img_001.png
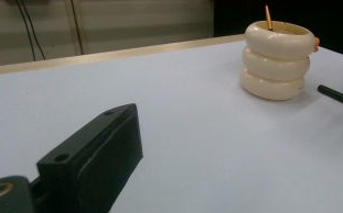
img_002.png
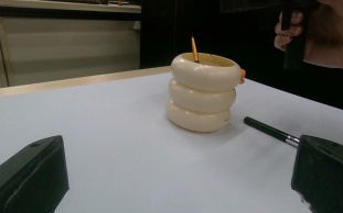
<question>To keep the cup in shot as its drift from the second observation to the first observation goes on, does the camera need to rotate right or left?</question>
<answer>Right.</answer>
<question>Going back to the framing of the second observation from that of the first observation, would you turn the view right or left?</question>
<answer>Right.</answer>
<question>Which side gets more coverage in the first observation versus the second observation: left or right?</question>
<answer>Left.</answer>
